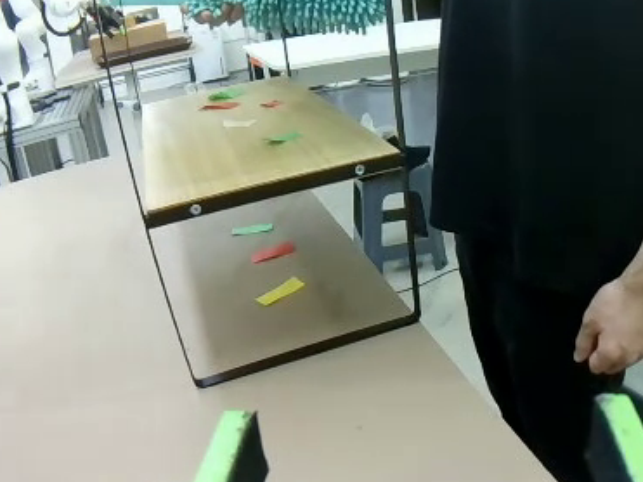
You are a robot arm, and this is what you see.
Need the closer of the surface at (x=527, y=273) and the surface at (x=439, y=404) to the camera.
the surface at (x=439, y=404)
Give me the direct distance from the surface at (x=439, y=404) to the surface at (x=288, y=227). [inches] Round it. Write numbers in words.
fifteen inches
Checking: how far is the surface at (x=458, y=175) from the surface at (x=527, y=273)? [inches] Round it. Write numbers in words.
six inches
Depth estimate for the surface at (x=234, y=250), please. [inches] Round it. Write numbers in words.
twenty-nine inches
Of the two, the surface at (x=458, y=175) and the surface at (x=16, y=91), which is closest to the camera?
the surface at (x=458, y=175)
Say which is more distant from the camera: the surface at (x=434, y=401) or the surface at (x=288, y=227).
the surface at (x=288, y=227)
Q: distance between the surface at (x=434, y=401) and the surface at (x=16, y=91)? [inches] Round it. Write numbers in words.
ninety-three inches
